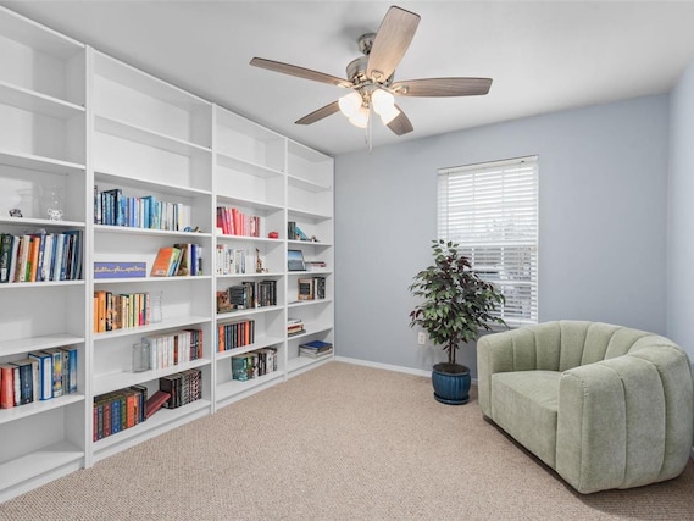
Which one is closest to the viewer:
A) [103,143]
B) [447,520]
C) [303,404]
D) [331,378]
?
[447,520]

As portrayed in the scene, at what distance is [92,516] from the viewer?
1.75 m

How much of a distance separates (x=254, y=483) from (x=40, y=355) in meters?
1.42

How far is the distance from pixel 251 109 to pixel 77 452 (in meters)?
2.69

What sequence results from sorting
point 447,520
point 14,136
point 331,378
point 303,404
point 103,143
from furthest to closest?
point 331,378, point 303,404, point 103,143, point 14,136, point 447,520

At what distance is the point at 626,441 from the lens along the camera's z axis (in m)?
1.75

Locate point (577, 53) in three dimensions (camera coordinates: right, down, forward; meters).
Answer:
(1.42, -1.28, 2.24)

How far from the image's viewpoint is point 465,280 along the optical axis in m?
3.11

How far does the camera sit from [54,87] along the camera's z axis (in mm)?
2286

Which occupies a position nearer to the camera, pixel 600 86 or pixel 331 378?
pixel 600 86

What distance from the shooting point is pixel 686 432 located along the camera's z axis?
183cm

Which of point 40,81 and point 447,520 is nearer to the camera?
point 447,520

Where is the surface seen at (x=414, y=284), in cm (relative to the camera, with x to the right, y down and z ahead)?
(68, 25, 371)

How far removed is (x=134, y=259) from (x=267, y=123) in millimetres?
1685

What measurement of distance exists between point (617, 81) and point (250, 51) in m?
2.54

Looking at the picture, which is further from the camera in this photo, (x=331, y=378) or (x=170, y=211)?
(x=331, y=378)

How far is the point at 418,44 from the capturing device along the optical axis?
216 centimetres

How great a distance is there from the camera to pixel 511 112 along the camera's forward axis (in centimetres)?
316

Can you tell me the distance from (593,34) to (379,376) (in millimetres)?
3205

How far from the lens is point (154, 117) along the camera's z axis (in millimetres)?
2820

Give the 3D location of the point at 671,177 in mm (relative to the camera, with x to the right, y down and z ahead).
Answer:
(2406, -615, 2680)

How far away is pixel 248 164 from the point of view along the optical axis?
3.34 meters

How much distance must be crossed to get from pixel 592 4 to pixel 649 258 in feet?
6.42
